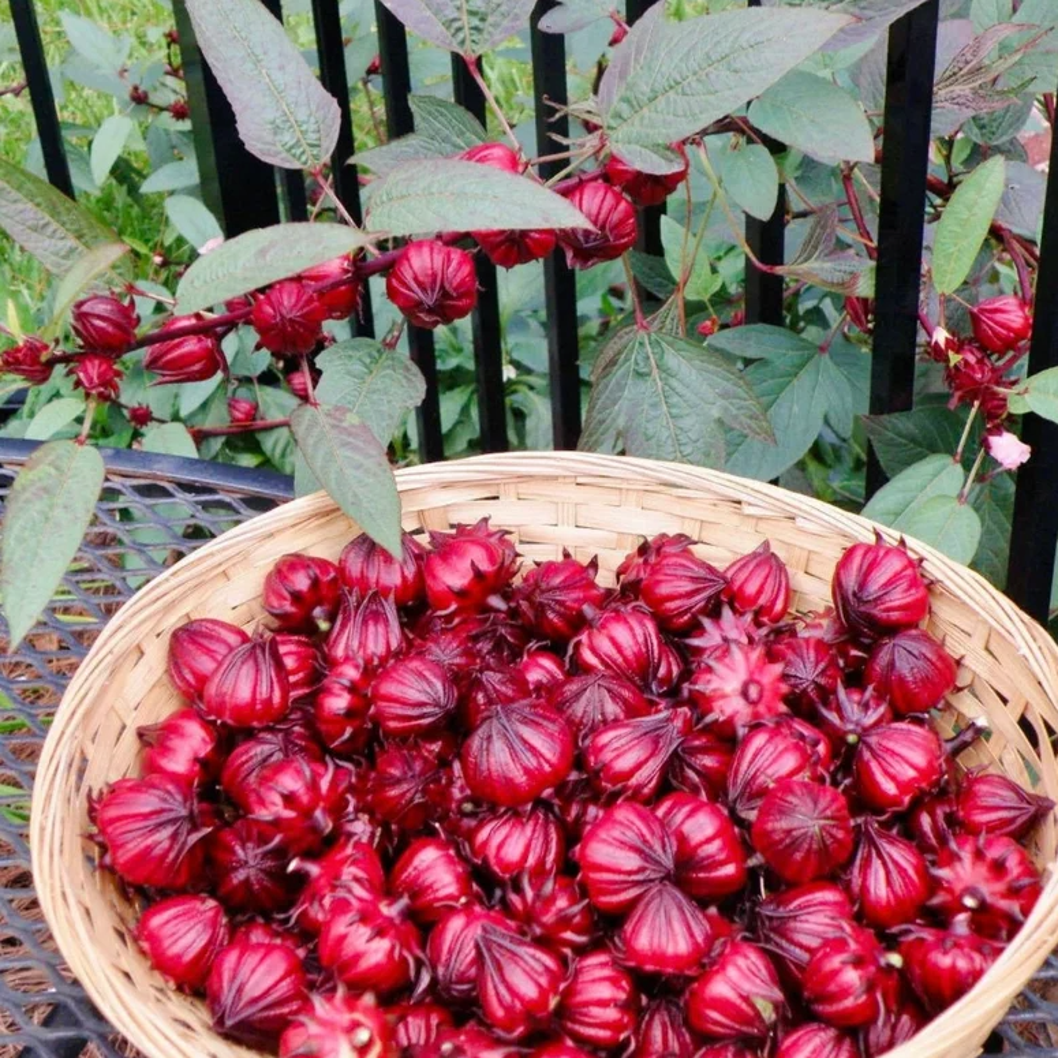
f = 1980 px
Looking at the vertical fence bar seen at column 485, row 301 and the red roselle fruit seen at column 150, row 832, what sits nearer the lens is the red roselle fruit.
The straight-line distance between the vertical fence bar seen at column 485, row 301 and the green leaf seen at column 702, row 70 is 37.4cm.
The maximum extent of the green leaf seen at column 702, row 70 is roughly 9.6cm.
The breadth of the red roselle fruit seen at column 150, row 832 is about 3.9cm.
